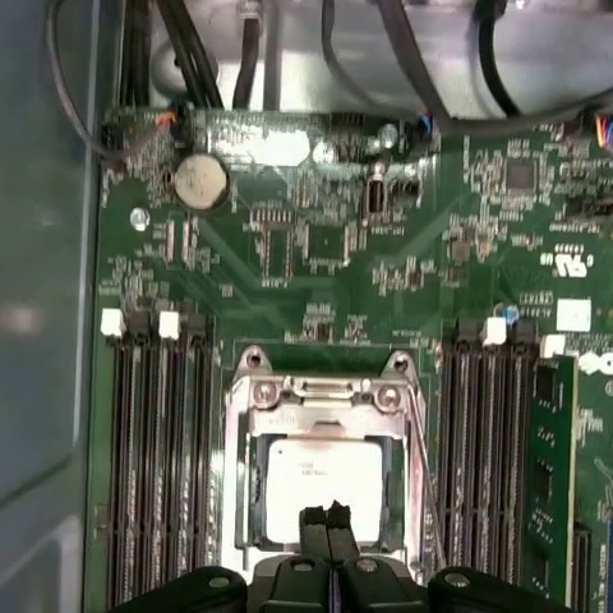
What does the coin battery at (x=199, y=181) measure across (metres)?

0.022 metres.

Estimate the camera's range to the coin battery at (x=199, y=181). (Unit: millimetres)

190 millimetres.

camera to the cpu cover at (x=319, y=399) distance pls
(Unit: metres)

0.188 metres.

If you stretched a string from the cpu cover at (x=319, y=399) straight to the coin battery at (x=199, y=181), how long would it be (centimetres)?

9.3 centimetres.

